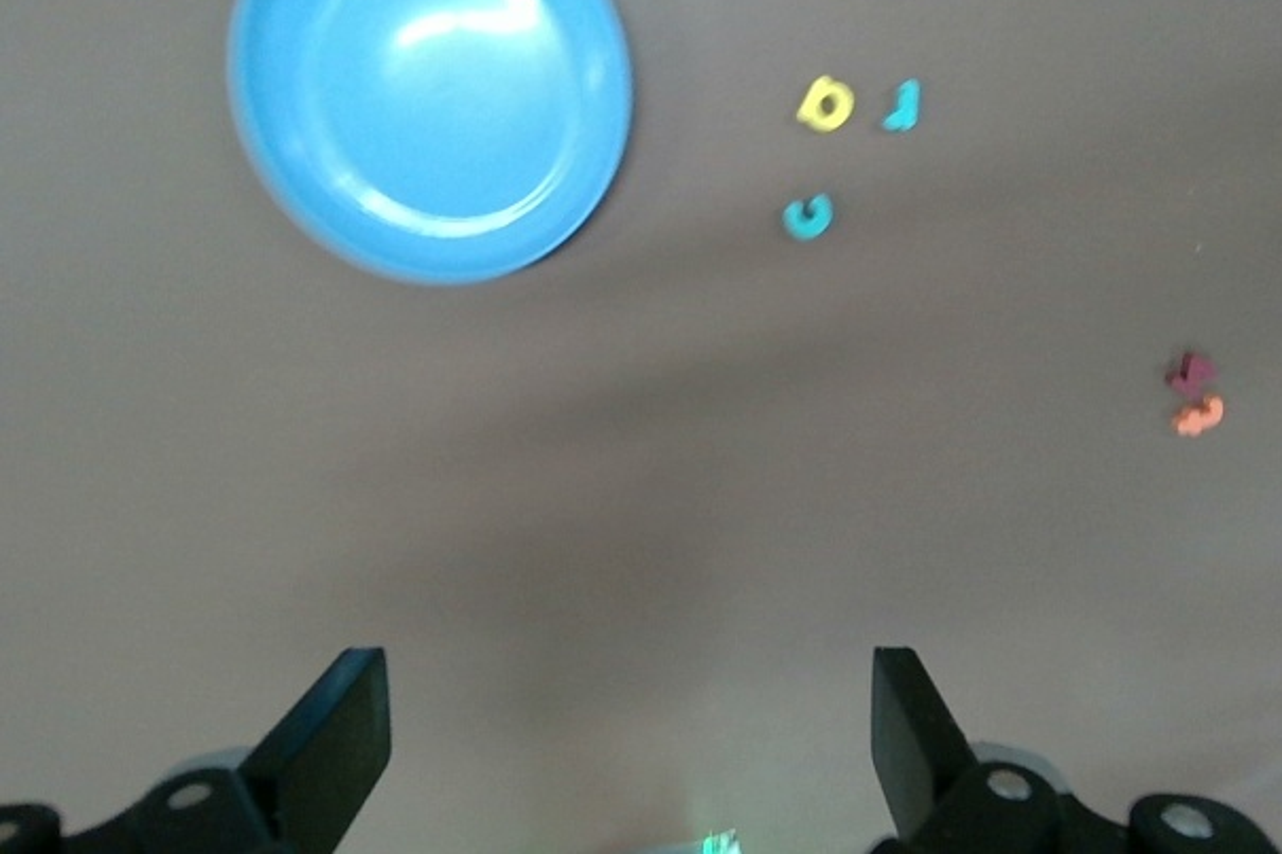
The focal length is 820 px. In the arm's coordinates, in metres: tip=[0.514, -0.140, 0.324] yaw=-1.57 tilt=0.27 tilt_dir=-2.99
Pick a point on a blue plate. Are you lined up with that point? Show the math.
Blue plate: pixel (431, 64)
Going straight down, the gripper lands at: (640, 265)
Gap right in the picture ≈ -0.106 m
Gap up in the picture ≈ 0.112 m
Picture right, in the arm's axes = (cos(yaw), sin(yaw)) = (cos(-1.57), sin(-1.57)) = (0.001, -1.000)
Picture up, in the arm's axes = (-sin(yaw), cos(yaw)) = (1.000, 0.001)
Move = gap right × picture right + gap up × picture up = -0.106 × (0.001, -1.000) + 0.112 × (1.000, 0.001) = (0.112, 0.106) m
New position = tip + move = (0.514, -0.140) + (0.112, 0.106) = (0.626, -0.034) m
Length of the move = √(0.112² + 0.106²) = 0.154 m
Lined up (within 0.02 m)? 0.154 ≥ 0.02, so no
